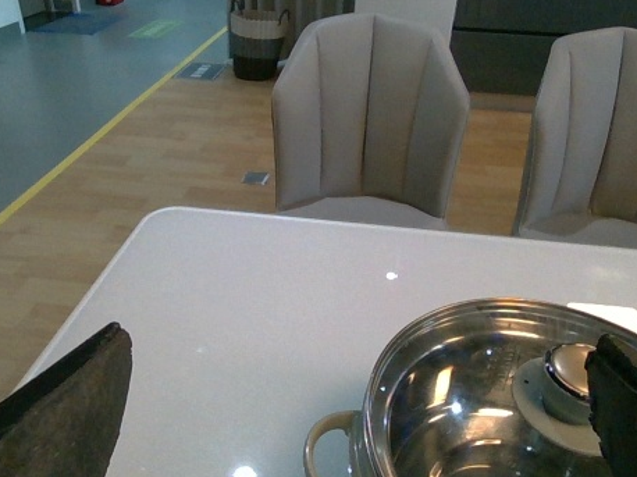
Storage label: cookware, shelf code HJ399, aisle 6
[request] What's the camera depth reading for pixel (226, 342) (m)?
[reply] 0.62 metres
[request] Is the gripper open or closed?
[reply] Open
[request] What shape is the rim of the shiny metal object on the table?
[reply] Round
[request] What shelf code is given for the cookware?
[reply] The shelf code for the cookware is HJ399.
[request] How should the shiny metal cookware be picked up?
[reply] Grip its side handle firmly and keep it level
